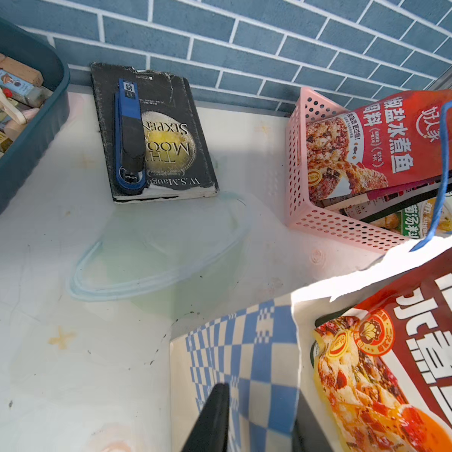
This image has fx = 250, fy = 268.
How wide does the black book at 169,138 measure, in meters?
Measured across, the black book at 169,138 comes to 0.149 meters.

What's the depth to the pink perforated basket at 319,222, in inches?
The depth of the pink perforated basket at 319,222 is 17.0 inches.

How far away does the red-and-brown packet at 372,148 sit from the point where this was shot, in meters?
The distance between the lens and the red-and-brown packet at 372,148 is 0.415 meters.

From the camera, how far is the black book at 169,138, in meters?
Measured from the camera, the black book at 169,138 is 0.389 meters away.

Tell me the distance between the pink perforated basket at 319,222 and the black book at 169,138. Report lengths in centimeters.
The pink perforated basket at 319,222 and the black book at 169,138 are 27.3 centimeters apart.

